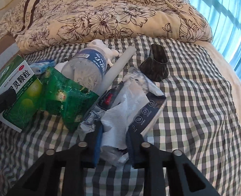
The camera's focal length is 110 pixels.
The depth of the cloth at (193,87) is 7.3 inches.
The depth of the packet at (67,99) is 4.9 inches.
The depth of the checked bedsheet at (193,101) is 6.7 inches.
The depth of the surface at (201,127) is 5.3 inches.
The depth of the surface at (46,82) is 4.8 inches.
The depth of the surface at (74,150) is 2.6 inches.
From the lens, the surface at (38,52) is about 11.6 inches away.
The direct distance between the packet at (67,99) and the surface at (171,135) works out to 6.0 inches.
